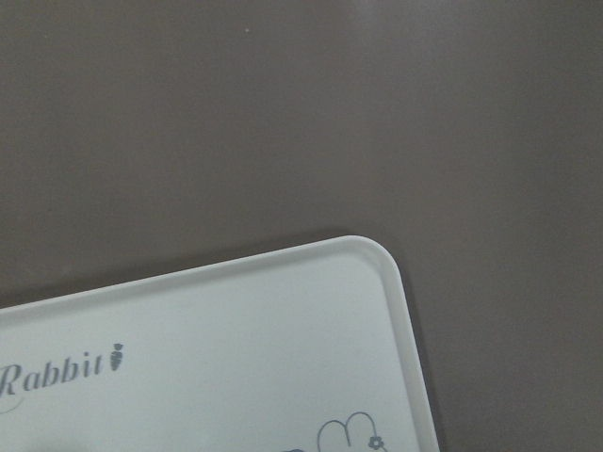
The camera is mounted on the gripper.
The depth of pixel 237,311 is 293 millimetres.
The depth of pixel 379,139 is 319 millimetres.
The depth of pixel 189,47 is 298 millimetres.
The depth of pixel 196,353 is 287 millimetres.
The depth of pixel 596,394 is 339 millimetres.
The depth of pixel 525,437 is 326 millimetres.
